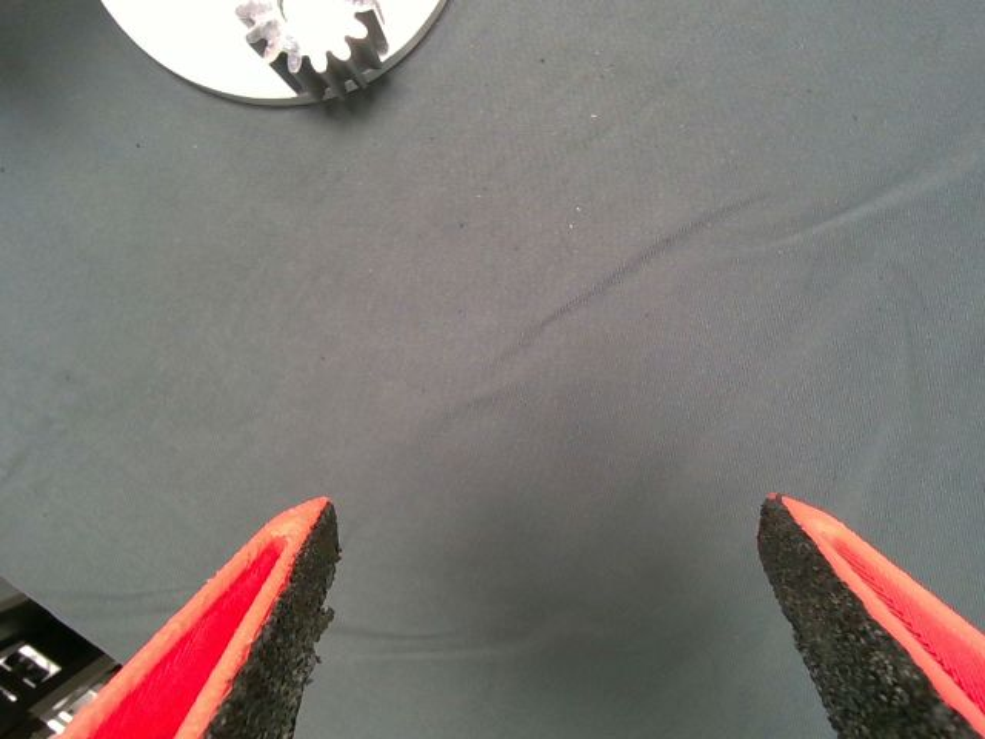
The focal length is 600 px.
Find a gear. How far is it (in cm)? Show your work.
Pixel: (323, 45)
Edge pixels: (256, 50), (387, 50)
Size in pixels = 387 - 256 = 131 px
True size ≈ 4.3 cm
Distance from the camera = focal length * true size / size in pixels = 600 * 4.3 / 131 = 19.7 cm
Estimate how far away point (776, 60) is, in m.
0.21
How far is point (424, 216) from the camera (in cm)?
21.7
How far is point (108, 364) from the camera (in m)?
0.22
